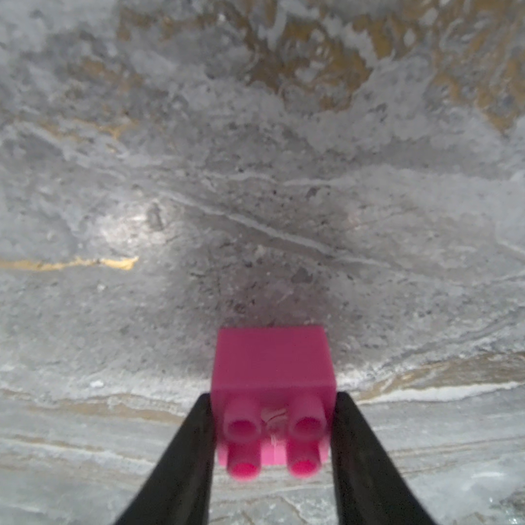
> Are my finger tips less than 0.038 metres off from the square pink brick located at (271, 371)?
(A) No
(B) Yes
B
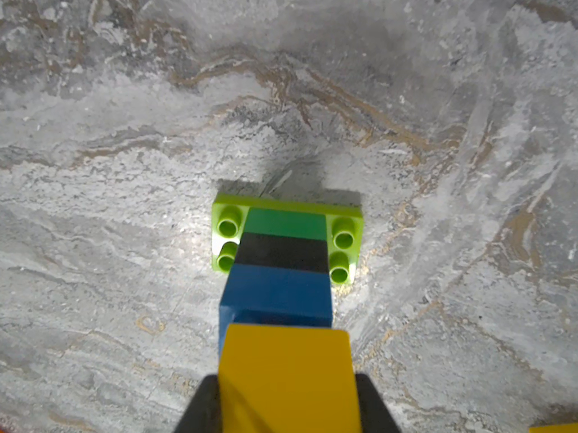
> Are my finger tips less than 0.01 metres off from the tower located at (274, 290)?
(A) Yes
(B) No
B
